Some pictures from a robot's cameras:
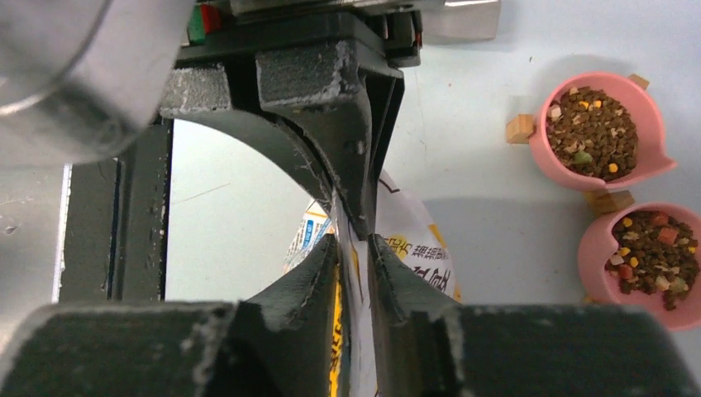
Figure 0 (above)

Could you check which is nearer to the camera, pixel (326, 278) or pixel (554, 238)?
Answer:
Pixel (326, 278)
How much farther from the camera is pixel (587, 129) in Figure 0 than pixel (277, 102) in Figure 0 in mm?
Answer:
303 mm
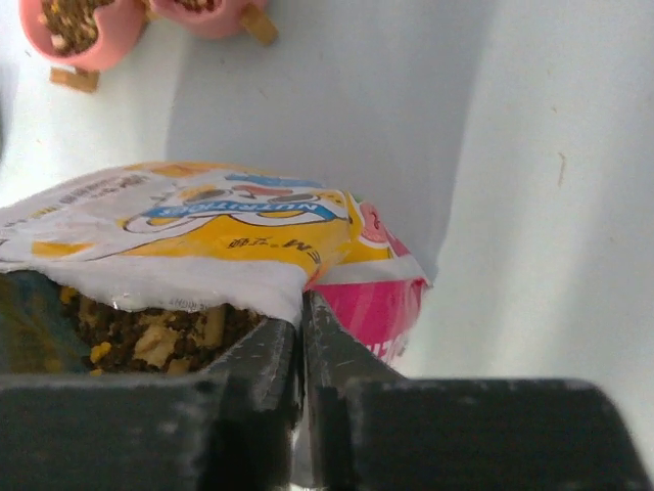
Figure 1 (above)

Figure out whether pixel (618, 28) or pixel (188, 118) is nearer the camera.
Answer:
Pixel (618, 28)
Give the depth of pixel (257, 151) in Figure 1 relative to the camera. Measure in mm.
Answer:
445 mm
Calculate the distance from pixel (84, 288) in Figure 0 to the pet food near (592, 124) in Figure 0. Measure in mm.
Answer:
608 mm
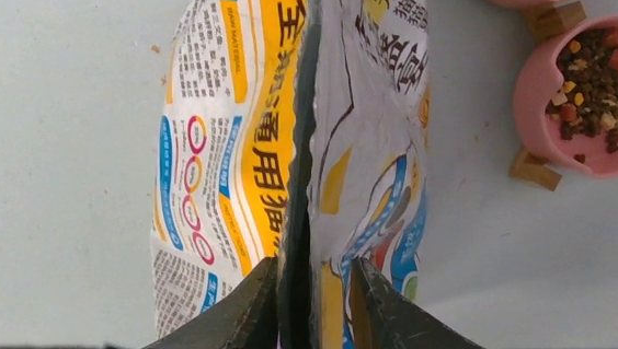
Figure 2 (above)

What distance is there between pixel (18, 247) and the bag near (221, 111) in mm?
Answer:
272 mm
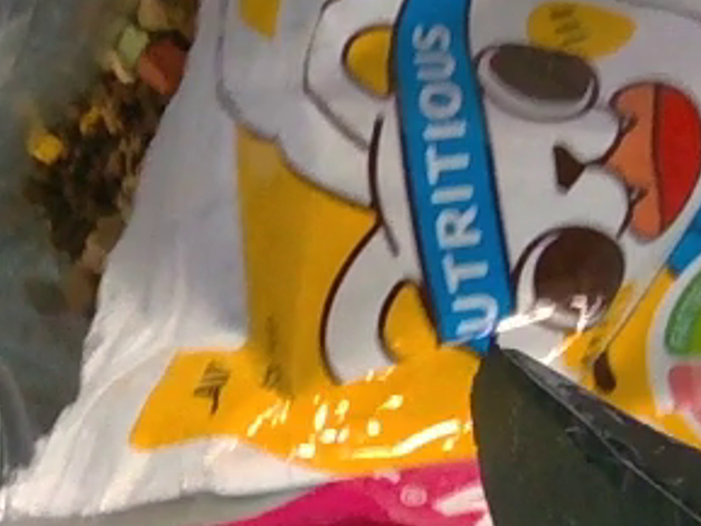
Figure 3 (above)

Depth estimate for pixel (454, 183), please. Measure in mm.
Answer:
223 mm
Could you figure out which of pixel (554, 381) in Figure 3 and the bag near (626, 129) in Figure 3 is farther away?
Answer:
The bag near (626, 129) in Figure 3
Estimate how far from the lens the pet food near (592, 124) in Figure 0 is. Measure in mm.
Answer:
384 mm
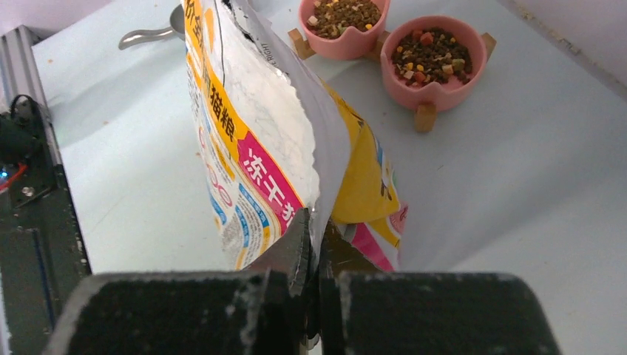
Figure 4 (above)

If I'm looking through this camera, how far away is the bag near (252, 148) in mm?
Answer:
154 mm
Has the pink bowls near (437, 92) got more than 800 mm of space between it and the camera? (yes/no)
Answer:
No
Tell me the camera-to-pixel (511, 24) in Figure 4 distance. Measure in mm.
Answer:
463 mm
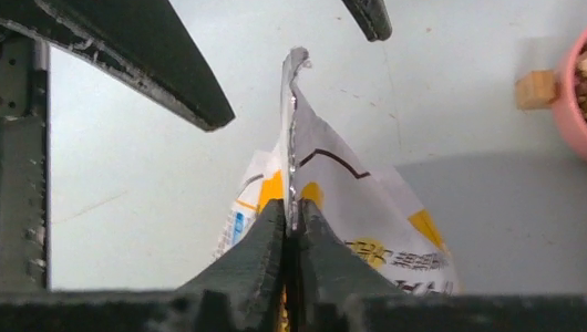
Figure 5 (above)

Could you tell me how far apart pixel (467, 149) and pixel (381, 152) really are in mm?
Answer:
70 mm
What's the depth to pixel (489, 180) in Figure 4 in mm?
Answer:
388 mm
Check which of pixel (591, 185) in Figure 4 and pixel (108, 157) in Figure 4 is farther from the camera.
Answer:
Pixel (108, 157) in Figure 4
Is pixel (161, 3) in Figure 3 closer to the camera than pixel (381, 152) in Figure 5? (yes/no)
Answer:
Yes
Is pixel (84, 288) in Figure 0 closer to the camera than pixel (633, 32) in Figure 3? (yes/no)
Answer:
No
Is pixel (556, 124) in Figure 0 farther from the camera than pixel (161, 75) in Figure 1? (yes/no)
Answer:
No
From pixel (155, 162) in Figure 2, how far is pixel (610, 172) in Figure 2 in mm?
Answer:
375 mm
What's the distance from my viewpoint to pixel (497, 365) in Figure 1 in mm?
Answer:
402 mm
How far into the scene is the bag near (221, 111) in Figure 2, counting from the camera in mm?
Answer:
210 mm
